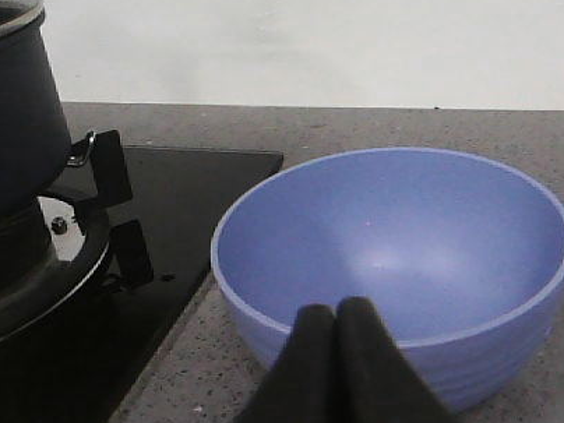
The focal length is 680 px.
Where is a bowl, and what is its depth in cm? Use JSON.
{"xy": [458, 245], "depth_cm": 34.2}
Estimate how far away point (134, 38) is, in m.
0.615
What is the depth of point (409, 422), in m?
0.076
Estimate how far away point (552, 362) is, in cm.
31.0
